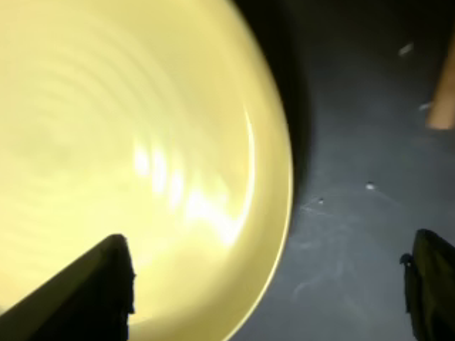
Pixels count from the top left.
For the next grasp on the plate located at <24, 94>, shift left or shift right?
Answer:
left
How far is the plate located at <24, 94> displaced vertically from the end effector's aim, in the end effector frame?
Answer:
up by 0.7cm
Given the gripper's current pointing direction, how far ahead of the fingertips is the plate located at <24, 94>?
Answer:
roughly 7.7cm
